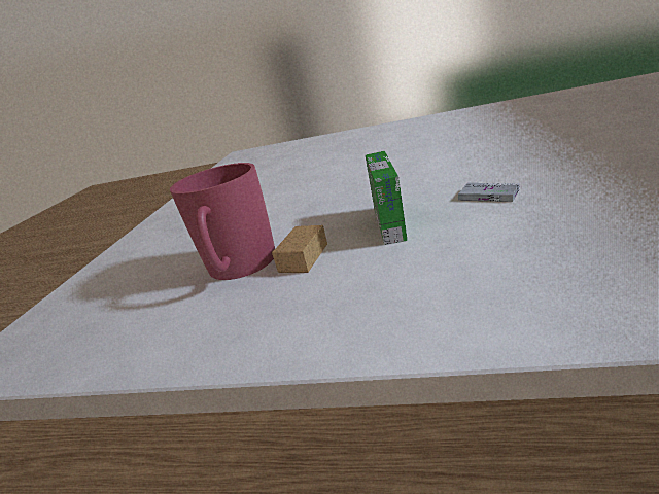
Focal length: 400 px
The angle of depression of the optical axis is 26 deg.
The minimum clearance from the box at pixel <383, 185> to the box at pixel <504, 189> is 82 mm.
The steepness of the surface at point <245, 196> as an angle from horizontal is 88 deg.
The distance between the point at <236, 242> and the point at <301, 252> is 74 mm.
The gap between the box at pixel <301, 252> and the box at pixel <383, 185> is 66 mm.
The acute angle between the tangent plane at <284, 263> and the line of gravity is 0 deg.
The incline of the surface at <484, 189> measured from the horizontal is 2 deg.
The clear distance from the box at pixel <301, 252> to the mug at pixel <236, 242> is 19 mm.
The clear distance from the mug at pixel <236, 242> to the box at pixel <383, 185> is 127 mm.
